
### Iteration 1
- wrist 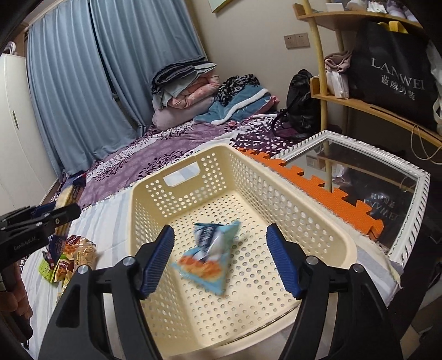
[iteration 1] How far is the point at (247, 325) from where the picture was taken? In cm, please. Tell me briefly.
About 14.7 cm.

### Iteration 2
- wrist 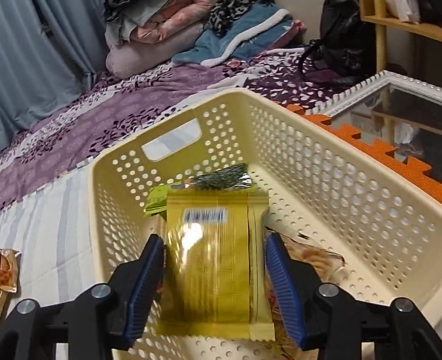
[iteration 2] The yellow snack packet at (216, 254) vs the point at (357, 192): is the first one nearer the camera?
Yes

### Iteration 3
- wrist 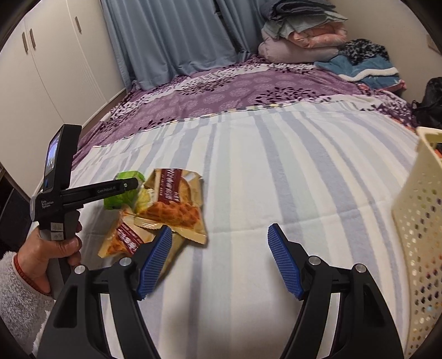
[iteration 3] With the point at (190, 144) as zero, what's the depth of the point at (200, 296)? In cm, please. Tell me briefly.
That's about -19.5 cm.

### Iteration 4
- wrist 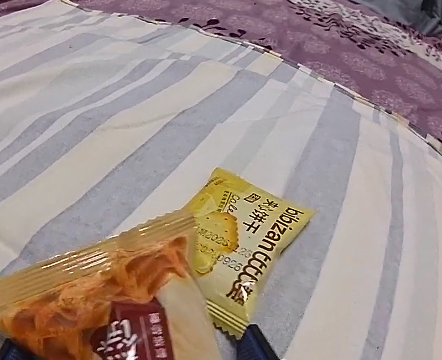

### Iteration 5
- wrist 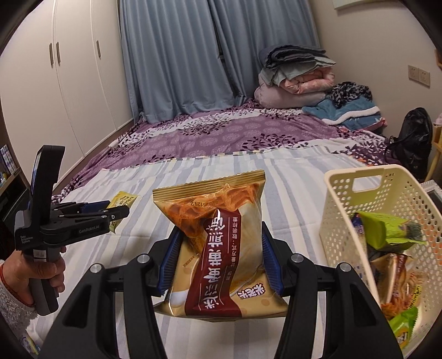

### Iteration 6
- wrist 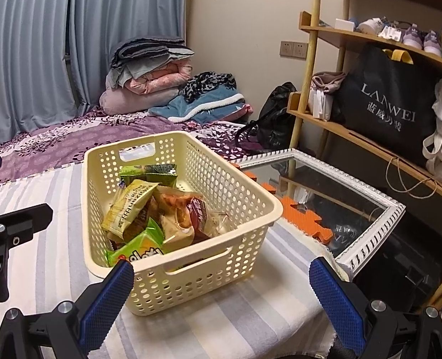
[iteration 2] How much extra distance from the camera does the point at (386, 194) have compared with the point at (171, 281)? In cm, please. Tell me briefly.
The point at (386, 194) is 3.6 cm farther back.
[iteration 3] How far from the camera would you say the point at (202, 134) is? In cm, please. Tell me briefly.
Close to 35.6 cm.
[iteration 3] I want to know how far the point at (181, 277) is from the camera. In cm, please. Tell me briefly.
Around 15.2 cm.
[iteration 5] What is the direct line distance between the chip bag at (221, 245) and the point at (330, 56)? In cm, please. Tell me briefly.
It comes to 179.8 cm.
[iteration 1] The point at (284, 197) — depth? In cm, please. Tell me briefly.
Around 18.3 cm.
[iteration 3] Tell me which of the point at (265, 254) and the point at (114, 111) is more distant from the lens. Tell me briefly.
That's the point at (114, 111).
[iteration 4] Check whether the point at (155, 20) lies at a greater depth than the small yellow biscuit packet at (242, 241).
Yes
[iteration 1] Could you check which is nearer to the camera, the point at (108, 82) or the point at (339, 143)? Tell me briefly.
The point at (339, 143) is nearer the lens.
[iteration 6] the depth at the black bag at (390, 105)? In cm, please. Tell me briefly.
Around 40.6 cm.
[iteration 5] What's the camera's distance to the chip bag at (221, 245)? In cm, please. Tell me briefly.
Somewhere near 8.3 cm.
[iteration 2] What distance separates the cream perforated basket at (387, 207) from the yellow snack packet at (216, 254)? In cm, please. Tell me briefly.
11.7 cm or so.
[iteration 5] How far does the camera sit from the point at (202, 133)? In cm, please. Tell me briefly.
It's about 97.6 cm away.
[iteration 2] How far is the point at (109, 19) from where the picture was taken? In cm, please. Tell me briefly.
Looks like 102.4 cm.
